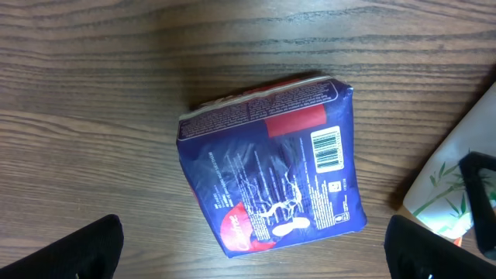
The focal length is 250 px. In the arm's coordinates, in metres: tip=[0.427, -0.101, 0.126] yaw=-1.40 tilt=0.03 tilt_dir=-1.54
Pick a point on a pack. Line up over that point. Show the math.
Pack: pixel (266, 139)
Where the gripper would land: (244, 141)
Gap right in the image ≈ 0.013 m
Gap up in the image ≈ 0.001 m
Image right, in the arm's axes = (cos(yaw), sin(yaw)) = (cos(-1.40), sin(-1.40)) = (0.170, -0.985)
Image up, in the arm's axes = (-sin(yaw), cos(yaw)) = (0.985, 0.170)
Move = gap right * image right + gap up * image up = 0.013 * (0.170, -0.985) + 0.001 * (0.985, 0.170) = (0.003, -0.013) m
New position = tip + move = (0.427, -0.101) + (0.003, -0.013) = (0.430, -0.114) m
Length of the move = sqrt(0.003^2 + (-0.013)^2) = 0.013 m
Lined up before the move (within 0.02 m)? 0.013 < 0.02, so yes
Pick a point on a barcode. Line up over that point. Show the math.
Barcode: pixel (326, 138)
Where the gripper would land: (244, 141)
Gap right in the image ≈ 0.052 m
Gap up in the image ≈ 0.002 m
Image right, in the arm's axes = (cos(yaw), sin(yaw)) = (cos(-1.40), sin(-1.40)) = (0.170, -0.985)
Image up, in the arm's axes = (-sin(yaw), cos(yaw)) = (0.985, 0.170)
Move = gap right * image right + gap up * image up = 0.052 * (0.170, -0.985) + 0.002 * (0.985, 0.170) = (0.011, -0.051) m
New position = tip + move = (0.427, -0.101) + (0.011, -0.051) = (0.438, -0.152) m
Length of the move = sqrt(0.011^2 + (-0.051)^2) = 0.052 m
Lined up before the move (within 0.02 m)? 0.052 >= 0.02, so no
